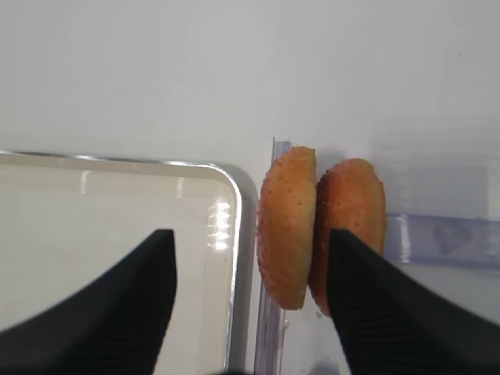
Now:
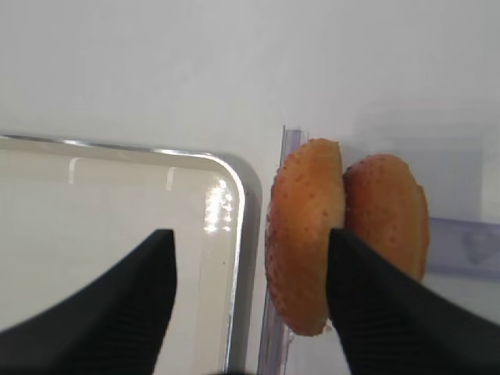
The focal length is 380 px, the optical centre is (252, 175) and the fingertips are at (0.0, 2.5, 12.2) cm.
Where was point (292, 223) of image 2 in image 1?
[275, 212]
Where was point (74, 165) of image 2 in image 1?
[86, 177]
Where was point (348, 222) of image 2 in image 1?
[323, 212]
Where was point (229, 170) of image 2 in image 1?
[229, 178]
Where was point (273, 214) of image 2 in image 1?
[261, 207]
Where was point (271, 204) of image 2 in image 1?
[260, 200]
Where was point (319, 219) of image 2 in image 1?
[295, 207]
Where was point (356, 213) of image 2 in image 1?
[329, 205]
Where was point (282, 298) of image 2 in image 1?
[269, 276]
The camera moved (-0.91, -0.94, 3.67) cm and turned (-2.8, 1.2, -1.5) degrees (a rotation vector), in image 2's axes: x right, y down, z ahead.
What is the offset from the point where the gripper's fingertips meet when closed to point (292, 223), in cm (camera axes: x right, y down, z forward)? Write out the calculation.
Match in image 1: (275, 212)
Lens distortion: small
With the camera's turn undone = (275, 212) rotated by (2.8, -1.2, 1.5) degrees = (266, 194)
Parallax in y = 194 − 223 = -29 px
Pixels from centre = 194 − 175 = 19 px
Depth = (focal length × move down − pixels from centre × move ahead) ÷ parallax = (380 × (-0.94) − 19 × 3.67) ÷ (-29) = (-357.2 − 69.73) ÷ (-29) = -426.93 ÷ (-29) = 14.7 cm
Right of the camera = (x − centre x) × depth ÷ focal length = (292 − 252) × 14.7 ÷ 380 = 1.5 cm
Down from the camera = (y − centre y) × depth ÷ focal length = (223 − 175) × 14.7 ÷ 380 = 1.9 cm
Offset = (right, down, depth) − fingertips = (1.5, 1.9, 14.7) − (0.0, 2.5, 12.2) = (1.5, -0.6, 2.5) cm
Between the fingers? no
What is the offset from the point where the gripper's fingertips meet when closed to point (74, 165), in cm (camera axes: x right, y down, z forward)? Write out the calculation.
Match in image 1: (86, 177)
Lens distortion: small, but the point shifts too little to triangulate reliably
Depth by eye ≈ 28.1 cm
Right of the camera ≈ -13.0 cm
Down from the camera ≈ -0.7 cm
Offset = (right, down, depth) − fingertips = (-13.0, -0.7, 28.1) − (0.0, 2.5, 12.2) = (-13.0, -3.2, 15.9) cm
Between the fingers? no
